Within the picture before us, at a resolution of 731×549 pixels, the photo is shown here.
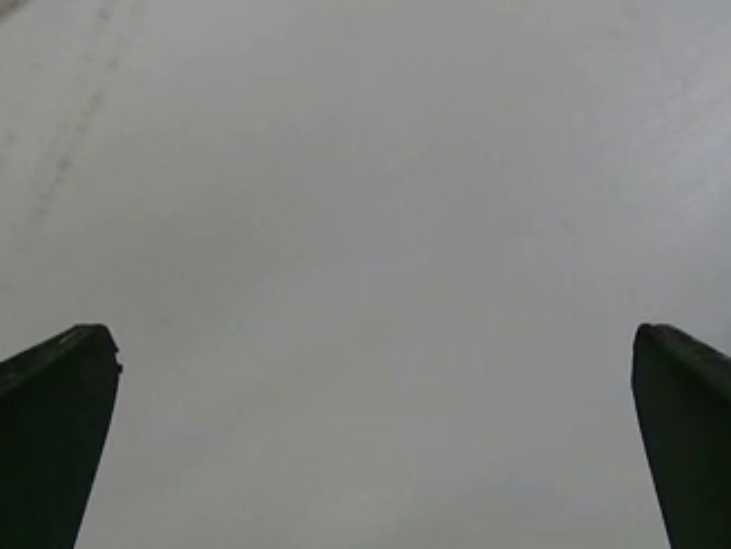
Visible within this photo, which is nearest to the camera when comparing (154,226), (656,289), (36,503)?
(36,503)

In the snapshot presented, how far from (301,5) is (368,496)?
0.223 m

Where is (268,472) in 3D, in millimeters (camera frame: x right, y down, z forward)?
(-43, 88, 393)

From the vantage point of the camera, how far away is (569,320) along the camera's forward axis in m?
0.364

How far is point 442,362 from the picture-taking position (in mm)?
376

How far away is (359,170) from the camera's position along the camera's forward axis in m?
0.390

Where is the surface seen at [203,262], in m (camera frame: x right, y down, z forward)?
(-0.074, -0.006, 0.406)

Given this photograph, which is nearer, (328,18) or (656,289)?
(656,289)

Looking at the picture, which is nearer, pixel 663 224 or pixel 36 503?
pixel 36 503

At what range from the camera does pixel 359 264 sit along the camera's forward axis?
1.271 feet

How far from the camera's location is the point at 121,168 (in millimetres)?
419

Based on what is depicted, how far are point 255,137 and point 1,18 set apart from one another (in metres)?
0.151

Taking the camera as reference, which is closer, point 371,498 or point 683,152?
point 683,152

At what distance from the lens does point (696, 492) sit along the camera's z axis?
0.118 m

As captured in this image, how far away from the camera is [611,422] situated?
14.07 inches

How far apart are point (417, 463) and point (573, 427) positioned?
0.068 metres

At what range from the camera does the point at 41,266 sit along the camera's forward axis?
0.427 metres

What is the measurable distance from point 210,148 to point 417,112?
0.325 ft

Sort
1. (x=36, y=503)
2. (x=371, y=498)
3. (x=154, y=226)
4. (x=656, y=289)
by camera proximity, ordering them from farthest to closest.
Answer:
1. (x=154, y=226)
2. (x=371, y=498)
3. (x=656, y=289)
4. (x=36, y=503)

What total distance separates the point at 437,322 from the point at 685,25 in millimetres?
164

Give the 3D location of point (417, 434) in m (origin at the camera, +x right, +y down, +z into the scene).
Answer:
(0.023, 0.068, 0.377)

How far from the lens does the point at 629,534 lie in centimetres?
35.3

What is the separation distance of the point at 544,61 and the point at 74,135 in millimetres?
227
